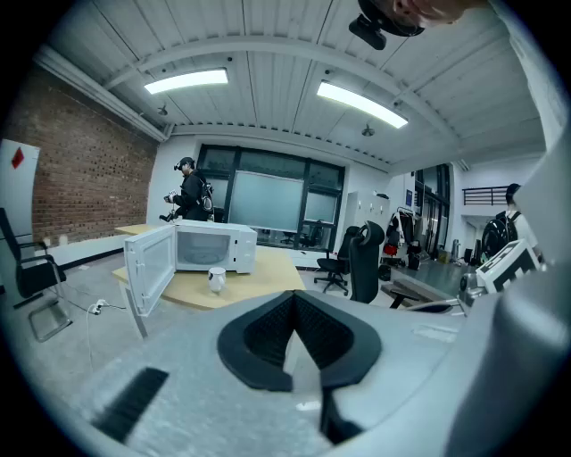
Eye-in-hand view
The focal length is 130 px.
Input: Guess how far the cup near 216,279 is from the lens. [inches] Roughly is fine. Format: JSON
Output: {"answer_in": 20}
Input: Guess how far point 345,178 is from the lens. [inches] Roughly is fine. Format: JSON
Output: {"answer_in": 118}
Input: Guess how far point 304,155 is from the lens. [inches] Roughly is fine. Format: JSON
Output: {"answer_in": 116}
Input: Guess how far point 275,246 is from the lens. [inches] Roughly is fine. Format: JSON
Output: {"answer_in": 121}
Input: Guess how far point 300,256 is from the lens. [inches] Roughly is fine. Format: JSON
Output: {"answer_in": 111}
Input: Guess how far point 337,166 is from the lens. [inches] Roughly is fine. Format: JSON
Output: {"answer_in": 123}
